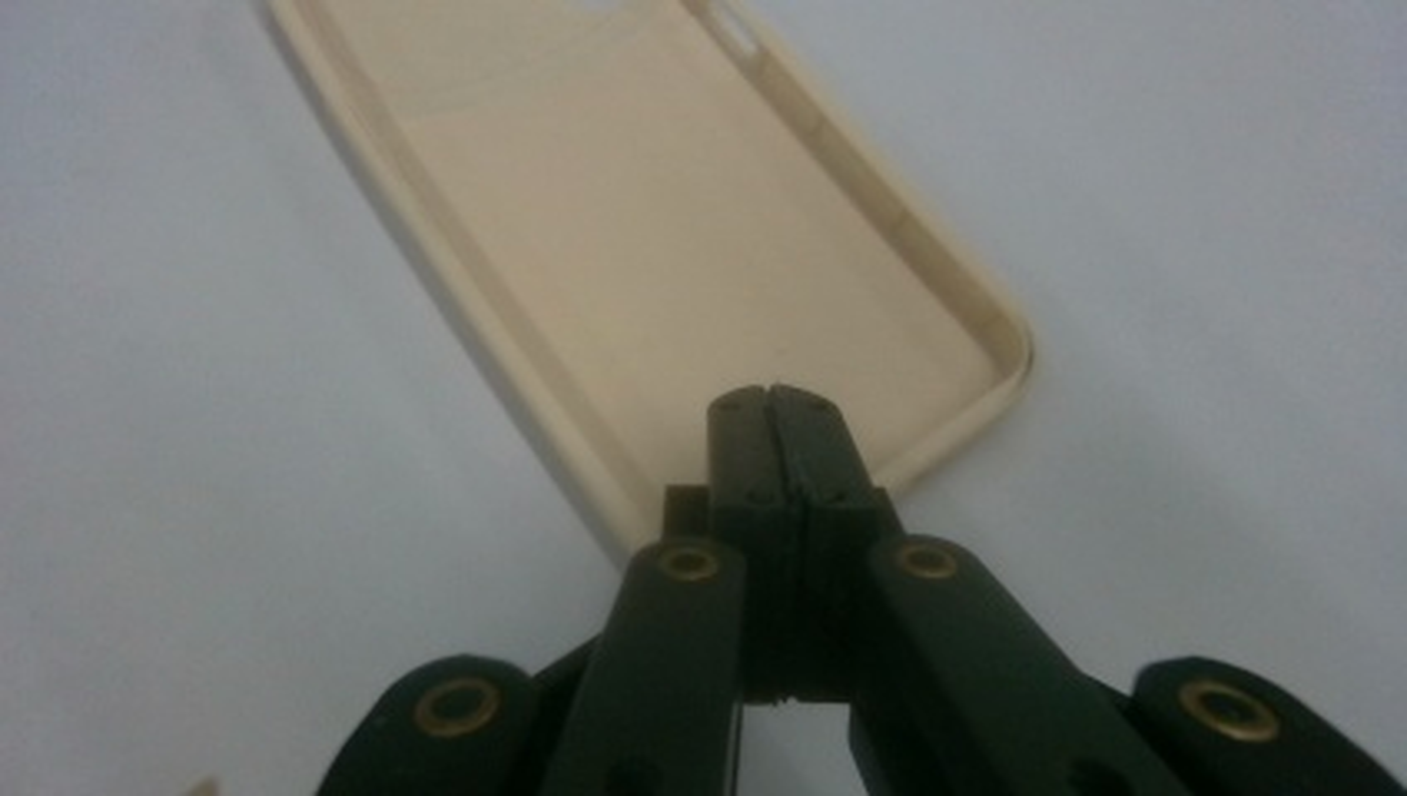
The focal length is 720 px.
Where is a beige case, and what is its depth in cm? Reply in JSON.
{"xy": [681, 250], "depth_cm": 14.0}
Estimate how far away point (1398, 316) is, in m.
0.150
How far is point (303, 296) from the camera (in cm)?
13.0
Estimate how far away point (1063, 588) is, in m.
0.124
